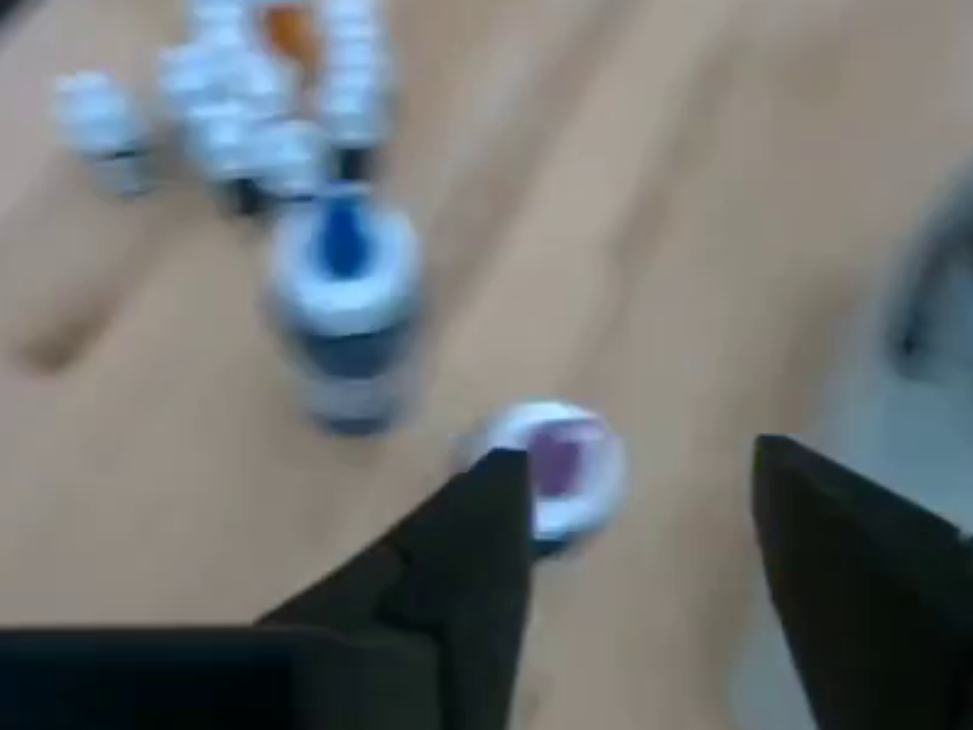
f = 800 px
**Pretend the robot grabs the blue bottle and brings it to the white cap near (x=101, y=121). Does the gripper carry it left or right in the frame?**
left

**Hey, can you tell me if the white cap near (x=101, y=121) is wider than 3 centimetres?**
no

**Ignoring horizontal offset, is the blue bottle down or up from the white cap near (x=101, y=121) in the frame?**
down

